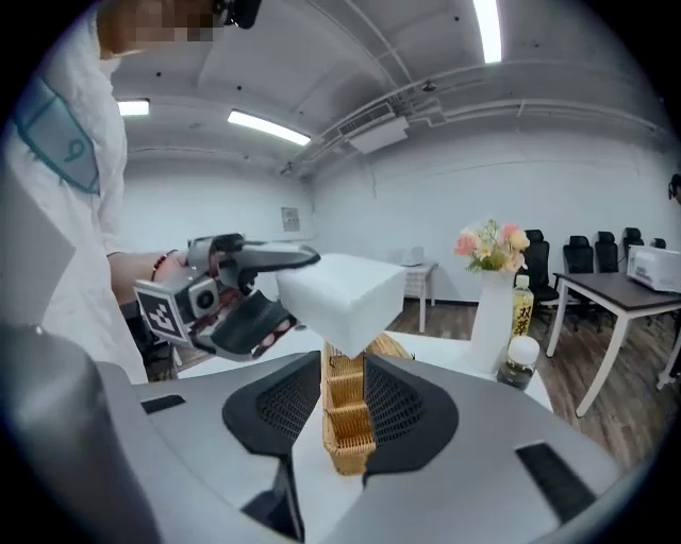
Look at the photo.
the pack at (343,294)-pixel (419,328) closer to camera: pack at (343,294)
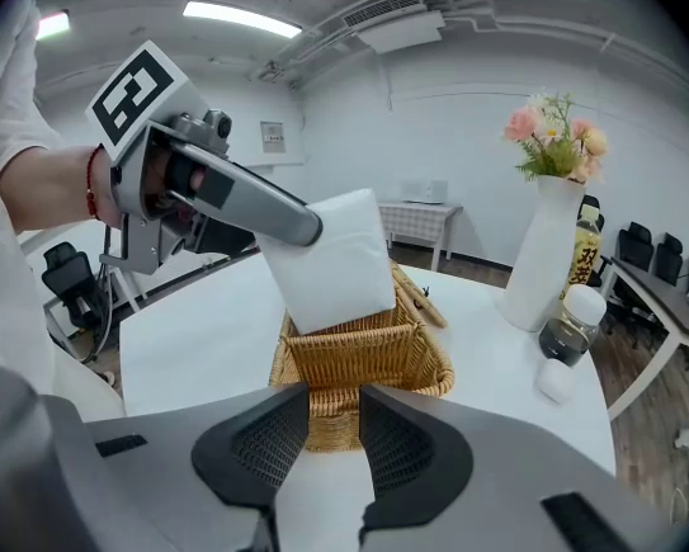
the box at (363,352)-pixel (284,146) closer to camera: box at (363,352)
